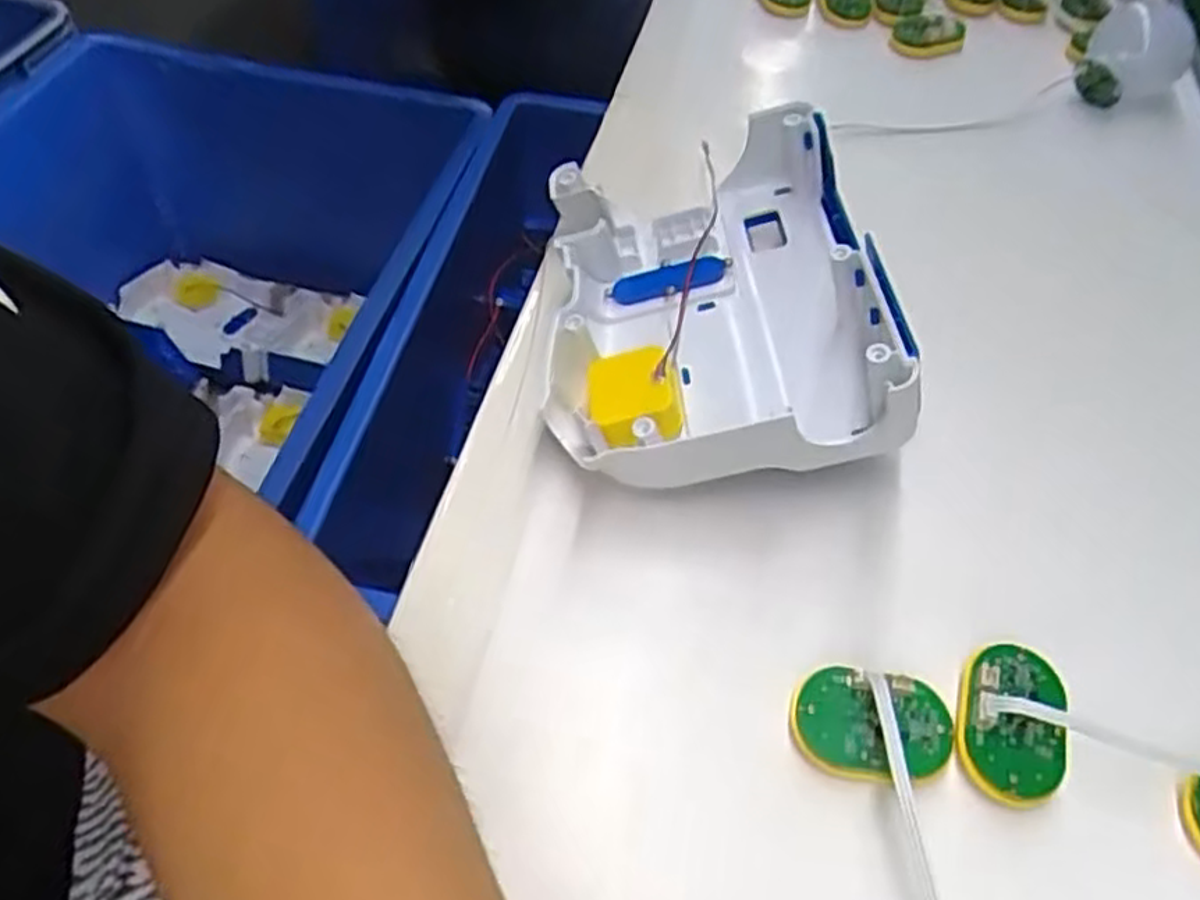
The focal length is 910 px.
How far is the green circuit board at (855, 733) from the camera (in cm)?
31.1
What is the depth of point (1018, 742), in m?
0.31
